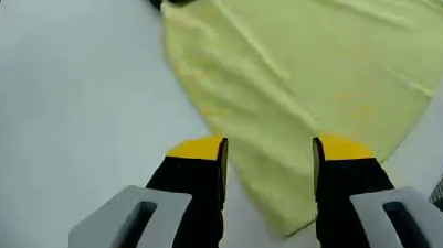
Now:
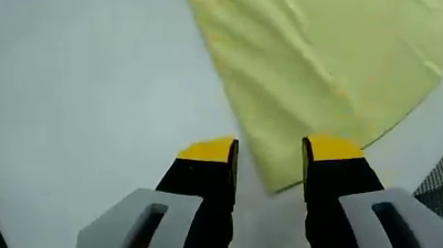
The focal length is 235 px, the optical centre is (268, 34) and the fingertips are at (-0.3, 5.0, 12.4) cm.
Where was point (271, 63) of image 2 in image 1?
[262, 124]
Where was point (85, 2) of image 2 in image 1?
[78, 85]
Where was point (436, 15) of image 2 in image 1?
[417, 35]
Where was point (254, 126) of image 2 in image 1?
[257, 184]
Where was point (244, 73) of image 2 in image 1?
[239, 137]
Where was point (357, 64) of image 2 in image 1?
[343, 107]
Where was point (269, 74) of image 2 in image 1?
[262, 135]
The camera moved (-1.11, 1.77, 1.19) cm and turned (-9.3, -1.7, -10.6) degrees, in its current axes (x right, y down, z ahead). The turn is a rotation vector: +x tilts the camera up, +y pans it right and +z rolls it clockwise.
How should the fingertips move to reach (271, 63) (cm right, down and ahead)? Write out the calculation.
In image 1: (262, 124)
Lens distortion: too large to triangulate
Depth by eye ≈ 16.0 cm
Right of the camera = (x - centre x) × depth / focal length = (271 - 268) × 16.0 / 235 = 0.2 cm
Down from the camera = (y - centre y) × depth / focal length = (63 - 34) × 16.0 / 235 = 2.0 cm
From the fingertips = (right, down, depth) - fingertips = (0.2, 2.0, 16.0) - (-0.3, 5.0, 12.4) = (0.5, -3.0, 3.6) cm
Between the fingers? no
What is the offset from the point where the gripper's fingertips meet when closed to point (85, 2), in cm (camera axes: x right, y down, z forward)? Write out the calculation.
In image 1: (78, 85)
Lens distortion: too large to triangulate
Depth by eye ≈ 16.4 cm
Right of the camera ≈ -16.6 cm
Down from the camera ≈ -2.9 cm
From the fingertips = (right, down, depth) - fingertips = (-16.6, -2.9, 16.4) - (-0.3, 5.0, 12.4) = (-16.3, -7.9, 4.0) cm
Between the fingers? no
